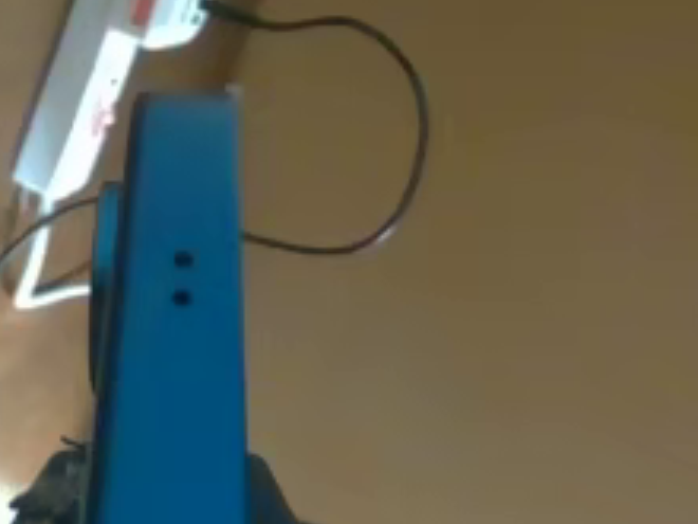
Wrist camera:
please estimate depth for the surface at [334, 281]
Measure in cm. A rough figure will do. That's 94 cm.
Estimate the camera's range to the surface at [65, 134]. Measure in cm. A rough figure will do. 54 cm.
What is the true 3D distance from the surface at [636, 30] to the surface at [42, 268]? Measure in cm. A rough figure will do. Roughly 50 cm in a straight line.
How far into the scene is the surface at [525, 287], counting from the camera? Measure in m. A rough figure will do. The surface at [525, 287] sits about 0.90 m away.
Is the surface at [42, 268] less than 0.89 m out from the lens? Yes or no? Yes.
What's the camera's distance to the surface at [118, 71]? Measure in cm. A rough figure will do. Depth: 57 cm.
